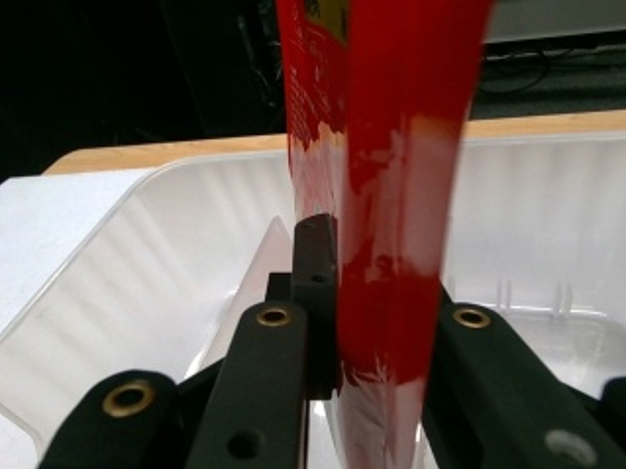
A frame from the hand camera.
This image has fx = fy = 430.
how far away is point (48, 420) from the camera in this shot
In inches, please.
6.1 inches, roughly.
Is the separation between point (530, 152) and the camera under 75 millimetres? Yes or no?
No.
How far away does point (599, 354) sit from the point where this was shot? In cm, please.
Maybe 18.7 centimetres.
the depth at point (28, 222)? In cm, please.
It's about 39.0 centimetres away.
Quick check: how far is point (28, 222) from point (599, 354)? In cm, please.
roughly 44.3 centimetres
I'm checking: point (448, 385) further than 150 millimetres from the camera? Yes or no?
No.
